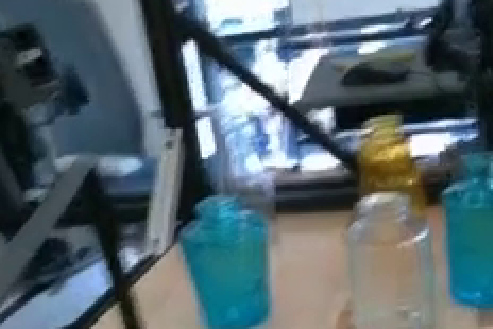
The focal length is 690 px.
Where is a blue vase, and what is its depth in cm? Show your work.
Pixel: (487, 204)
Opposite edges: (486, 153), (486, 306)
Size in pixels = 306 − 153 = 153 px
Real size ≈ 11.5 cm
Depth = focal length × real size / size in pixels = 690 × 11.5 / 153 = 51.9 cm
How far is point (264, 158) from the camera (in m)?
0.833
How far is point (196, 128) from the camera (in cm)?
77.7
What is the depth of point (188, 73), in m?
0.758
